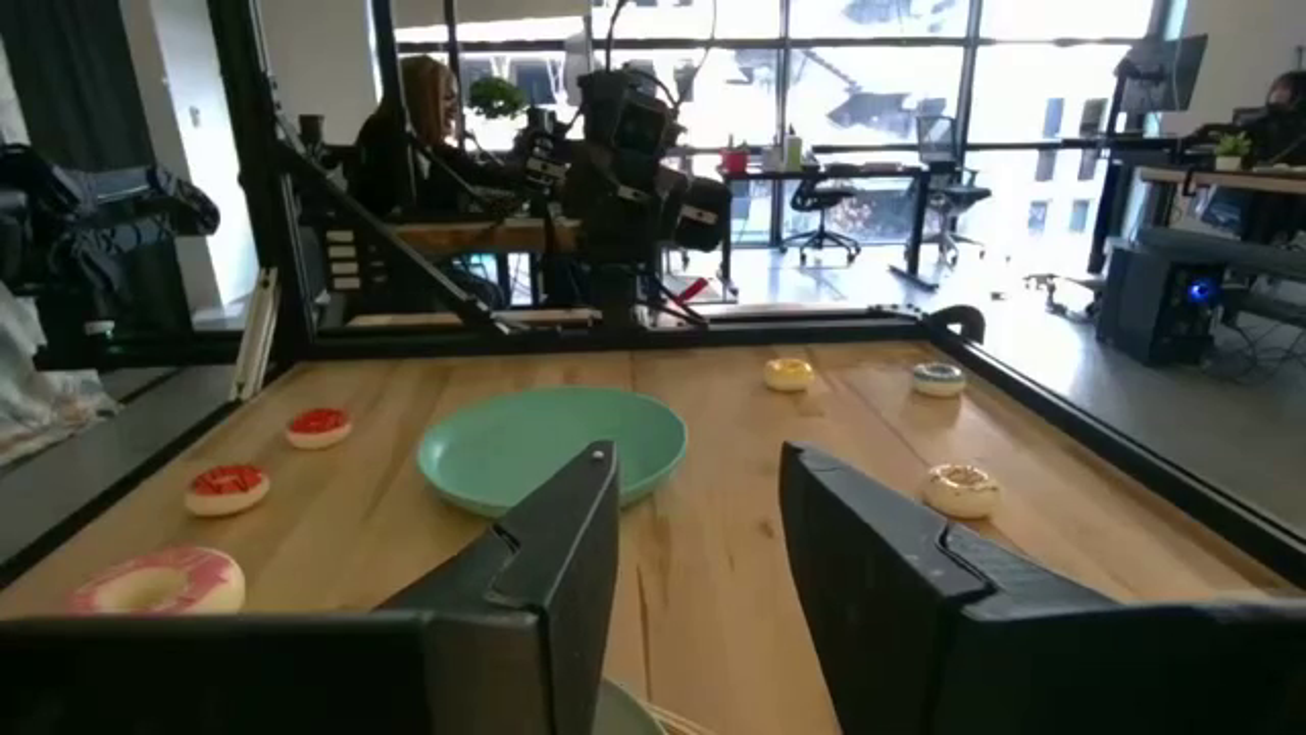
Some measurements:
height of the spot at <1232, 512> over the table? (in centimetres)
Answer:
1.7 cm
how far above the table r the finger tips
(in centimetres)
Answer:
19.3 cm
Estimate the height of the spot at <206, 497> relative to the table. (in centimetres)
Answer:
1.6 cm
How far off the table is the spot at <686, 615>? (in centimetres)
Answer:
0.0 cm
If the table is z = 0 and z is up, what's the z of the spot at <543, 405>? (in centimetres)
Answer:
1.5 cm
